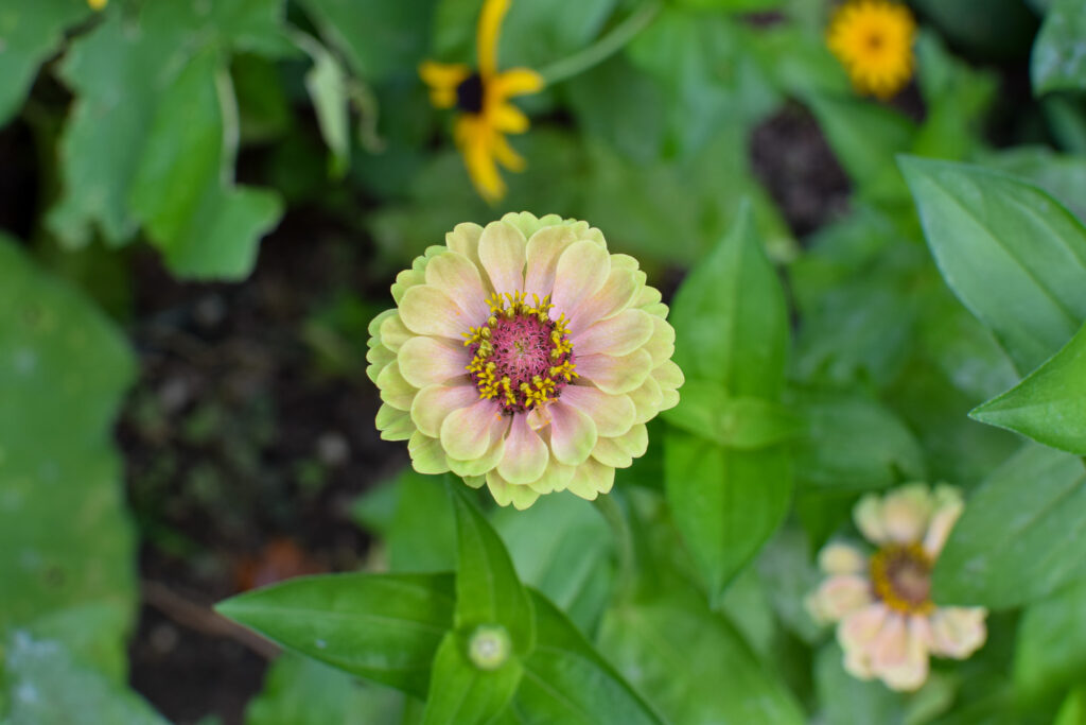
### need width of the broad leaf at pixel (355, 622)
Roughly 2.5 centimetres.

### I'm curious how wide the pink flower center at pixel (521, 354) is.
Roughly 2.6 centimetres.

